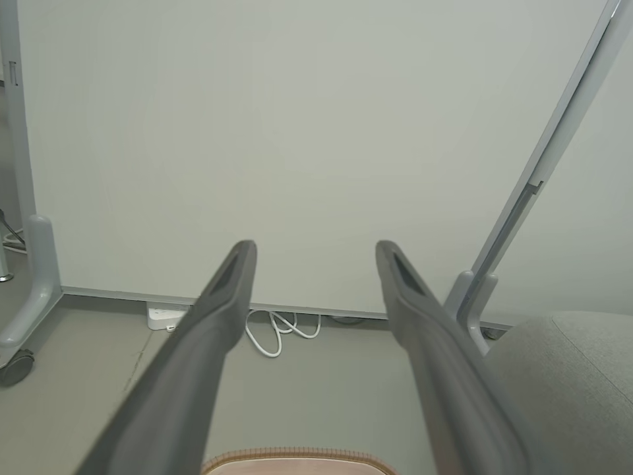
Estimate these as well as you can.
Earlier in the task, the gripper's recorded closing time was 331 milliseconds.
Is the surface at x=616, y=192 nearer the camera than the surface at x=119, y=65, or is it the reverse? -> The surface at x=119, y=65
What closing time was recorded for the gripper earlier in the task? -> The recorded closing time was 331 milliseconds.
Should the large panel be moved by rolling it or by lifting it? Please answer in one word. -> Rolling
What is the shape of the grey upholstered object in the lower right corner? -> It has a rounded, curved outline.
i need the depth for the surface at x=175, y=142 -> 22.7 inches
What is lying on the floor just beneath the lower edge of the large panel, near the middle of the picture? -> A white cable
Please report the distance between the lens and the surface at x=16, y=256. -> 33.6 inches
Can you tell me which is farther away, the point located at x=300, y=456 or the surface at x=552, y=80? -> The surface at x=552, y=80
